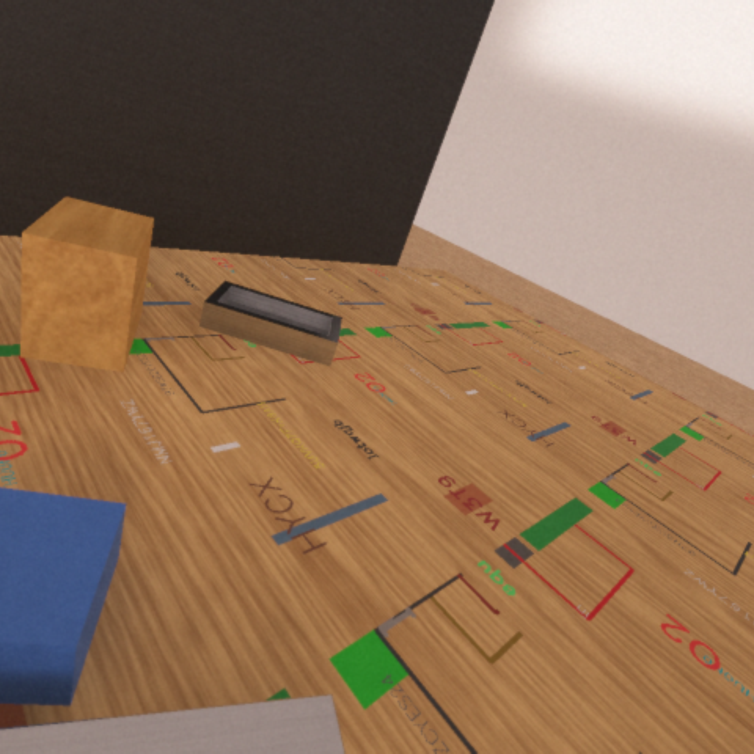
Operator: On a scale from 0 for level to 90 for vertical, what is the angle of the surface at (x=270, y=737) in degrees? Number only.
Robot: 0
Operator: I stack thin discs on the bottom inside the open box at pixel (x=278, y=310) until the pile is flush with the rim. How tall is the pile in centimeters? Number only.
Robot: 1.0
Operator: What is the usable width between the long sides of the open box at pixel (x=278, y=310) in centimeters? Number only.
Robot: 3.4
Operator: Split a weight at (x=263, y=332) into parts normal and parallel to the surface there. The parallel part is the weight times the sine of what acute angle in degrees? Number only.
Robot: 90
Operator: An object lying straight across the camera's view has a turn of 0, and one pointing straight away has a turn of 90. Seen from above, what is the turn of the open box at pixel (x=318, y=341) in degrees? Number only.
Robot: 1
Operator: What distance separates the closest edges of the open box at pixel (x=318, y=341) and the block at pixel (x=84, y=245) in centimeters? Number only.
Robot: 3.4
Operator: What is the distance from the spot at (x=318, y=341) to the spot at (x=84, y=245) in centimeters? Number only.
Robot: 14.0
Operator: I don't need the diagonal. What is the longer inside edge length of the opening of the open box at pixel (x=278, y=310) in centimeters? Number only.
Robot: 7.2
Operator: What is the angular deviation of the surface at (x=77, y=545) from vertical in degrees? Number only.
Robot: 90
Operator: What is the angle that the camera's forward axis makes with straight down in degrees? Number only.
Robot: 65
